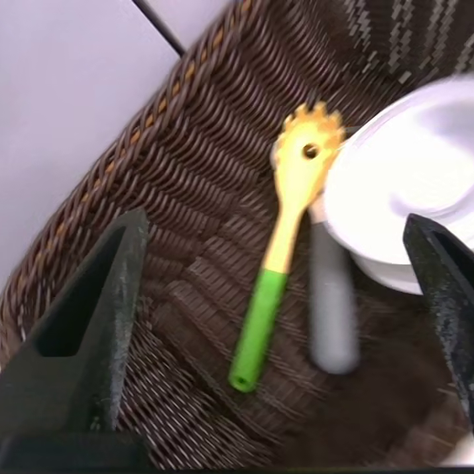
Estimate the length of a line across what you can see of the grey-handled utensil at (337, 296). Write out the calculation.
Physical span ≈ 2.6 cm
Endpoints: (309, 296), (355, 296)
Span in the image = 355 − 309 = 46 px
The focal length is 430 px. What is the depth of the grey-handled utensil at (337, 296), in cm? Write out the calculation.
Depth = focal length × physical span ÷ span in the image = 430 × 2.6 ÷ 46 = 24.3 cm
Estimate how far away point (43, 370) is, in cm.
7.1
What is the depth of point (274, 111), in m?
0.26
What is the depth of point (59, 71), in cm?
17.7
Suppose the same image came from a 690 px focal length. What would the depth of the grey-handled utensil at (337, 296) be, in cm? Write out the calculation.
Depth = focal length × physical span ÷ span in the image = 690 × 2.6 ÷ 46 = 39.0 cm
